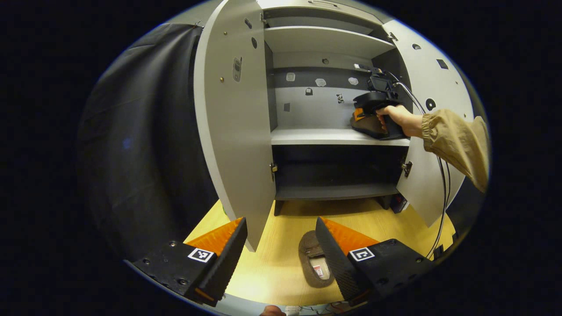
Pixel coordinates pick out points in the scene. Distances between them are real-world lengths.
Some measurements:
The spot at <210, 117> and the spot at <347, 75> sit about 64.4 cm from each other.
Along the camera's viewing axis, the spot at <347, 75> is 47.5 cm out.
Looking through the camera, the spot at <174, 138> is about 49.3 cm away.
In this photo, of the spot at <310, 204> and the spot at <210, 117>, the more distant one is the spot at <310, 204>.
